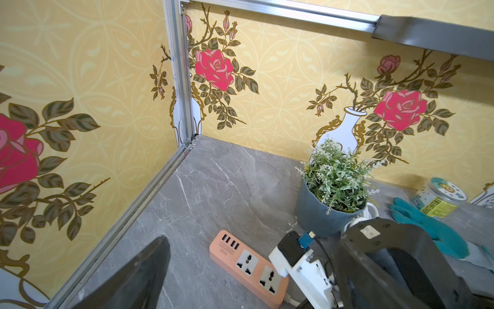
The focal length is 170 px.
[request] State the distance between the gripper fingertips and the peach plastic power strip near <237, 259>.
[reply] 278 millimeters
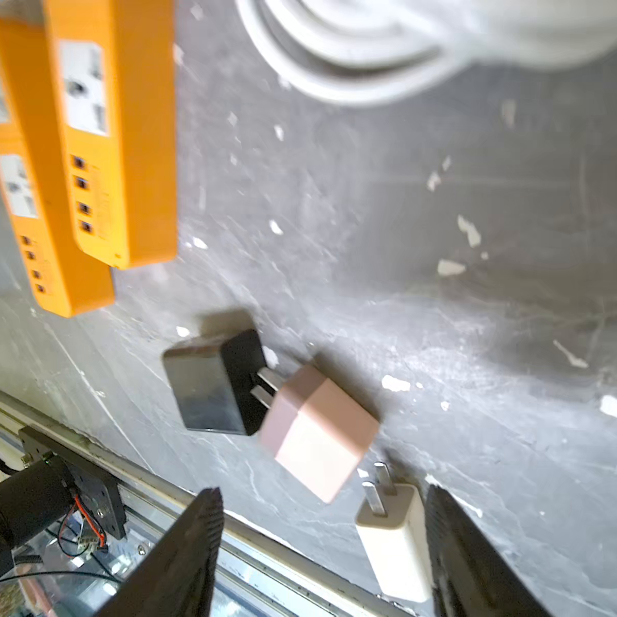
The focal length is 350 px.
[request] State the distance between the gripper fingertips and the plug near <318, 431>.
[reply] 50 millimeters
